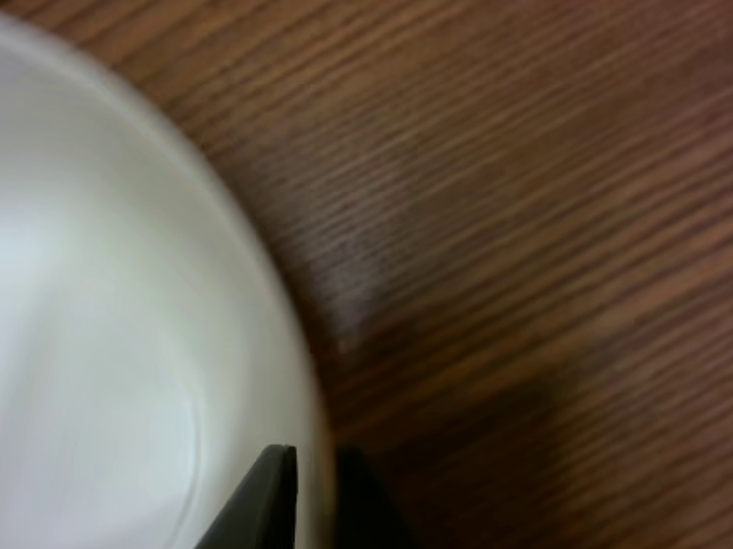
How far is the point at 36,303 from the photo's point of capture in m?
0.13

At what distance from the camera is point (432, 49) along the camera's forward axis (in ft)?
0.49

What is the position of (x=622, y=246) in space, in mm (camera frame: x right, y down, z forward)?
(63, -7, 143)

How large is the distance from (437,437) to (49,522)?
10.1 centimetres

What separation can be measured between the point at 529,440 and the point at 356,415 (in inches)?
1.65

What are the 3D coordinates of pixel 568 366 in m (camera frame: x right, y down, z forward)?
(0.049, 0.022, 0.139)

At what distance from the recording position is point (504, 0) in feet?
0.50

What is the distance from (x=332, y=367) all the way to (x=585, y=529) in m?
0.07

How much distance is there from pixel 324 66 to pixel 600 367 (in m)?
0.10

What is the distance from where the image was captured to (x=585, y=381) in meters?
0.14

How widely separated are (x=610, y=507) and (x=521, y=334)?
0.04 meters

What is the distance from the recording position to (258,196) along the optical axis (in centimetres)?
14.4

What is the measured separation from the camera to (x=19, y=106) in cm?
13.0

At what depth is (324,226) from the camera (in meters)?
0.14

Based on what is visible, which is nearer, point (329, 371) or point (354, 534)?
point (354, 534)

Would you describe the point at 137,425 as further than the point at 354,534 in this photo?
Yes

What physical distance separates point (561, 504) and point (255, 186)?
109 millimetres

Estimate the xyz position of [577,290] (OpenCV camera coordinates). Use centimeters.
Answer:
(5.1, 0.4, 14.1)

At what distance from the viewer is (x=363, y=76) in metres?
0.15

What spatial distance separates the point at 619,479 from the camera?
0.444 feet

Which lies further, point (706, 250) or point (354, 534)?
point (706, 250)
